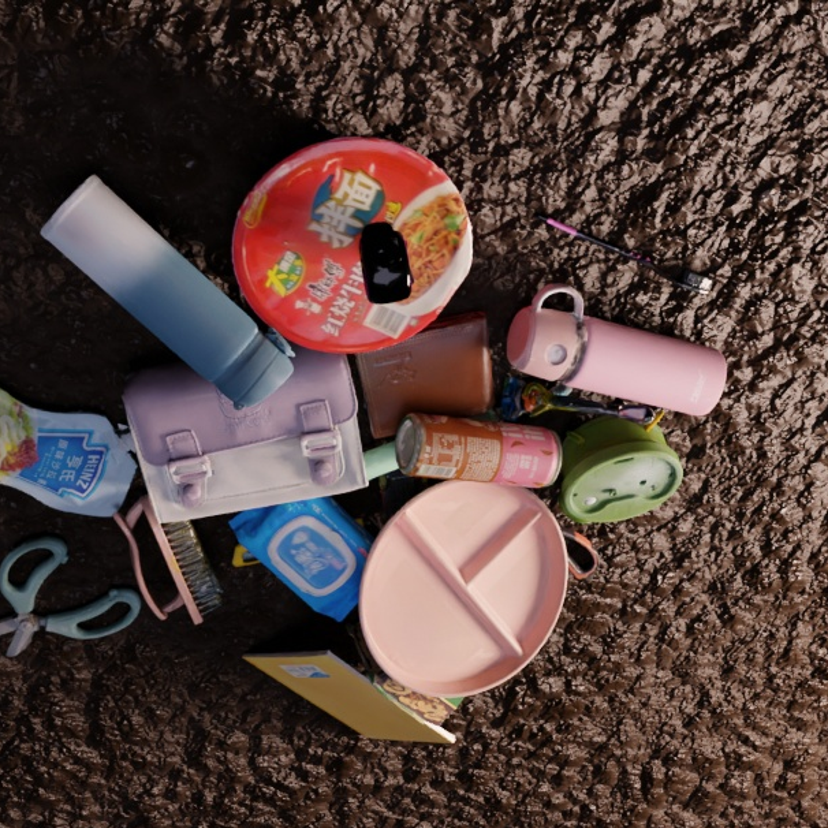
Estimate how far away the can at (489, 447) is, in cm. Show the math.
Edge pixels: (394, 442), (562, 459)
Actual span parallel to the image plane ≈ 15.5 cm
Apparent span = √((562 − 394)² + (459 − 442)²) = 169 px
Focal length ≈ 1250 px
Distance from the camera = focal length × actual span / apparent span = 1250 × 15.5 / 169 = 114.6 cm
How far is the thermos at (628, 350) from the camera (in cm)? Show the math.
Edge pixels: (512, 320), (725, 383)
Actual span parallel to the image plane ≈ 20.2 cm
Apparent span = √((725 − 512)² + (383 − 320)²) = 222 px
Distance from the camera = focal length × actual span / apparent span = 1250 × 20.2 / 222 = 113.7 cm
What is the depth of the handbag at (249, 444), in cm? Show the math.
Edge pixels: (133, 448), (357, 411)
Actual span parallel to the image plane ≈ 20.3 cm
Apparent span = √((357 − 133)² + (448 − 411)²) = 227 px
Distance from the camera = focal length × actual span / apparent span = 1250 × 20.3 / 227 = 111.8 cm
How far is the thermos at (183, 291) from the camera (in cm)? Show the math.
Edge pixels: (64, 200), (277, 390)
Actual span parallel to the image plane ≈ 22.9 cm
Apparent span = √((277 − 64)² + (390 − 200)²) = 285 px
Distance from the camera = focal length × actual span / apparent span = 1250 × 22.9 / 285 = 100.4 cm
